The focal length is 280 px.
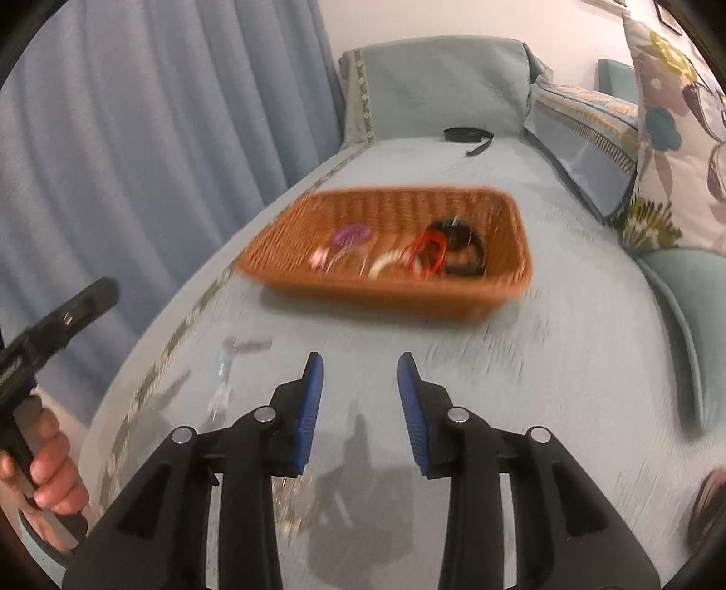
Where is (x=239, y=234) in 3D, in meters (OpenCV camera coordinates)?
(-0.260, -0.127, 0.542)

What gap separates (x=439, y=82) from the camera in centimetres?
81.8

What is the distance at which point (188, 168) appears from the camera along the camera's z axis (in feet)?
1.581

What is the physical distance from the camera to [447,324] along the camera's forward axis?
248 mm

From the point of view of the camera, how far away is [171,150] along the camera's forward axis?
1.392ft

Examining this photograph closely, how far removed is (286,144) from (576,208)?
0.835 meters

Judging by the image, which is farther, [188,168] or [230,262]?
[188,168]

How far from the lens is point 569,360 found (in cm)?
18.9

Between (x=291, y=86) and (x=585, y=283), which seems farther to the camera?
(x=291, y=86)

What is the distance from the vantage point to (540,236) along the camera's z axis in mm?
325

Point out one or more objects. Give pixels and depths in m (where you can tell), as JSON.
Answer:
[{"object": "purple coil band", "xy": [350, 234]}, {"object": "blue curtain", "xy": [136, 159]}, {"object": "black watch", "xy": [463, 254], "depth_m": 0.291}, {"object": "white bead bracelet", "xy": [386, 263]}, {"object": "orange wicker basket", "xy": [291, 259], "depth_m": 0.347}, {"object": "red cord bracelet", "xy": [427, 252]}]

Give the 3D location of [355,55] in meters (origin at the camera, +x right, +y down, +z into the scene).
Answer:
(-0.029, -1.015, 0.859)

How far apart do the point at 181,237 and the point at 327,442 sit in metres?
0.545

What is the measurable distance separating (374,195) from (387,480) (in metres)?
0.328

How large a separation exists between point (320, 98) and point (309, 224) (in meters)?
0.891

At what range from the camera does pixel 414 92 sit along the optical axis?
87.3 cm

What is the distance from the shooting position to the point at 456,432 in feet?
0.240

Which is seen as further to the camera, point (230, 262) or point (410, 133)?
point (410, 133)
